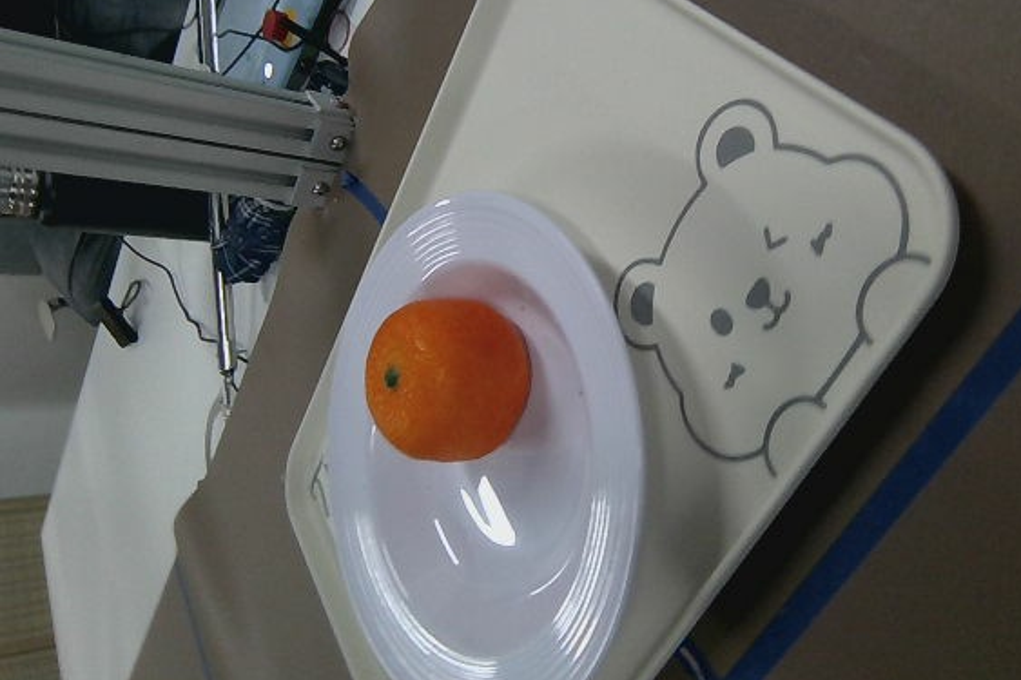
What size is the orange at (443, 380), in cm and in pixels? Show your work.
Actual span ≈ 7.0 cm
Endpoints: (365, 380), (530, 380)
Span in pixels = 530 − 365 = 165 px
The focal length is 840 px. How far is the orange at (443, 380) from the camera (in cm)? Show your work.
Distance = focal length × actual span ÷ span in pixels = 840 × 7.0 ÷ 165 = 35.6 cm
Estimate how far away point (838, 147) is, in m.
0.27
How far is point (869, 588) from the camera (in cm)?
25.4
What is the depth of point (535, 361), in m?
0.37
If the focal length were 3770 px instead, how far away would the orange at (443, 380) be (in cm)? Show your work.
Distance = focal length × actual span ÷ span in pixels = 3770 × 7.0 ÷ 165 = 159.9 cm
